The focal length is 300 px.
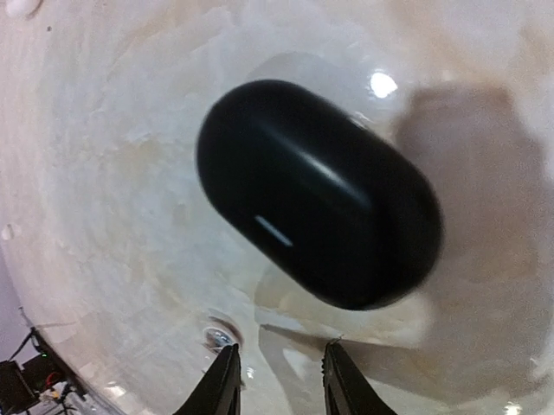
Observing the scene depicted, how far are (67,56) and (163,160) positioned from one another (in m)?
0.11

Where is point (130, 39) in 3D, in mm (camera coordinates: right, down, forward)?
(-65, -73, 103)

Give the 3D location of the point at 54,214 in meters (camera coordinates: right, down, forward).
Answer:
(-0.174, 0.007, 0.183)

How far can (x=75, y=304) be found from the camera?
20.9 cm

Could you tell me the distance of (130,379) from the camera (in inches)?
7.73

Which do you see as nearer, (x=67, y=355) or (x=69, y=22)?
(x=69, y=22)

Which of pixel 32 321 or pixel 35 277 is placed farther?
pixel 32 321

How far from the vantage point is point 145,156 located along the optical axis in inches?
4.46

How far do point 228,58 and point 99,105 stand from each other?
0.08m

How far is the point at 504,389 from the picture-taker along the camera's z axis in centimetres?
6.7

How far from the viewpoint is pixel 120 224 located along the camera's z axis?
13.5 cm

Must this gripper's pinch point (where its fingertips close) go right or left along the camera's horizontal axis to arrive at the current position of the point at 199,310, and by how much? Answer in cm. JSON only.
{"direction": "left", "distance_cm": 3.6}

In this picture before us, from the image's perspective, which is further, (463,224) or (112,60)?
(112,60)

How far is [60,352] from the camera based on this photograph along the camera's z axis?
337mm

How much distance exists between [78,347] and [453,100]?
38.4 cm

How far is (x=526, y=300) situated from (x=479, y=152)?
4.5cm

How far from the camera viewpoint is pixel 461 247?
0.222ft

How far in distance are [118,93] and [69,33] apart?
78mm

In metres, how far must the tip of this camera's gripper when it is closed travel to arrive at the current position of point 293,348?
0.01

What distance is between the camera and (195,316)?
124mm

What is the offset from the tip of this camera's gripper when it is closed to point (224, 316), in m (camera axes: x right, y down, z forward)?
(-0.023, -0.008, 0.021)

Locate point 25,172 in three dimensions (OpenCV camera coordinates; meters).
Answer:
(-0.239, -0.032, 0.207)

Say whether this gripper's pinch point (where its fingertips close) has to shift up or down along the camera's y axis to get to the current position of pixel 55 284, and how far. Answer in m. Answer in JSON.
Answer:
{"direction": "down", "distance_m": 0.025}

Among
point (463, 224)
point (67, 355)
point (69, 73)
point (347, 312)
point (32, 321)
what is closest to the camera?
point (463, 224)

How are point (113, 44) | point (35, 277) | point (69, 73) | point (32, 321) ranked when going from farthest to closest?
1. point (32, 321)
2. point (35, 277)
3. point (69, 73)
4. point (113, 44)

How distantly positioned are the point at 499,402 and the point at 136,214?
16.9 centimetres

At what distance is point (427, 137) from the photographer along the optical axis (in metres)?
0.07
